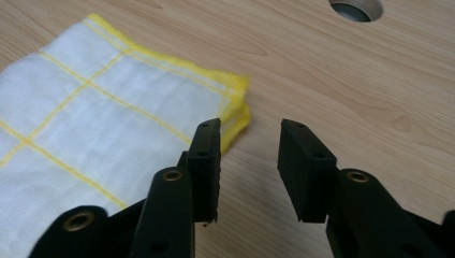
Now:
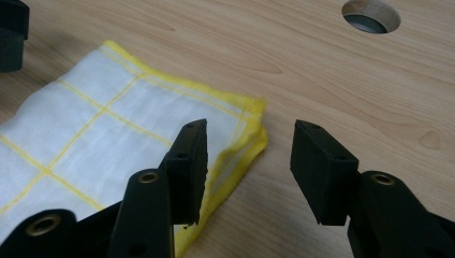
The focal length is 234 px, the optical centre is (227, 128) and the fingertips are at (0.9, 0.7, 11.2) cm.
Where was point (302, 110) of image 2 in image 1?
[284, 91]
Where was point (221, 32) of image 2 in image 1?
[209, 13]
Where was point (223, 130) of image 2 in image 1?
[207, 105]
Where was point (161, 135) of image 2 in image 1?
[145, 110]
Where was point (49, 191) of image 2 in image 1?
[30, 161]
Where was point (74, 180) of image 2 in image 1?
[56, 150]
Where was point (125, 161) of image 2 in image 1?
[108, 133]
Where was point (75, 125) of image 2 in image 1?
[57, 97]
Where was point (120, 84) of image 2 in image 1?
[105, 58]
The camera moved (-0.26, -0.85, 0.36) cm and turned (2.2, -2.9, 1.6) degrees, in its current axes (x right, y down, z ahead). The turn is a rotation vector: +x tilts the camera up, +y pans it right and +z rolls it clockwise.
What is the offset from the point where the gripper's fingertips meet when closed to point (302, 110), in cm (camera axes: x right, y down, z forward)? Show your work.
Same point in image 1: (284, 91)
Lens distortion: small
With the camera's turn undone = (284, 91) rotated by (-2.2, 2.9, -1.6) degrees = (295, 98)
Parallax in y = 98 − 110 = -12 px
Pixels from centre = 98 − 128 = -30 px
Depth = (focal length × move down − pixels from centre × move ahead) ÷ parallax = (234 × (-0.85) − (-30) × 0.36) ÷ (-12) = (-198.9 − (-10.8)) ÷ (-12) = -188.1 ÷ (-12) = 15.7 cm
Right of the camera = (x − centre x) × depth ÷ focal length = (302 − 227) × 15.7 ÷ 234 = 5.0 cm
Down from the camera = (y − centre y) × depth ÷ focal length = (110 − 128) × 15.7 ÷ 234 = -1.2 cm
Offset = (right, down, depth) − fingertips = (5.0, -1.2, 15.7) − (0.9, 0.7, 11.2) = (4.1, -1.9, 4.5) cm
Between the fingers? no
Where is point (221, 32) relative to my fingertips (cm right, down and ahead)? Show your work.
Same point in image 1: (209, 13)
Lens distortion: small
With the camera's turn undone = (209, 13) rotated by (-2.2, 2.9, -1.6) degrees = (218, 25)
Parallax in y = 25 − 32 = -7 px, too small to triangulate
Depth ≈ 19.7 cm
Right of the camera = (x − centre x) × depth ÷ focal length = (221 − 227) × 19.7 ÷ 234 = -0.5 cm
Down from the camera = (y − centre y) × depth ÷ focal length = (32 − 128) × 19.7 ÷ 234 = -8.1 cm
Offset = (right, down, depth) − fingertips = (-0.5, -8.1, 19.7) − (0.9, 0.7, 11.2) = (-1.4, -8.8, 8.5) cm
Between the fingers? no
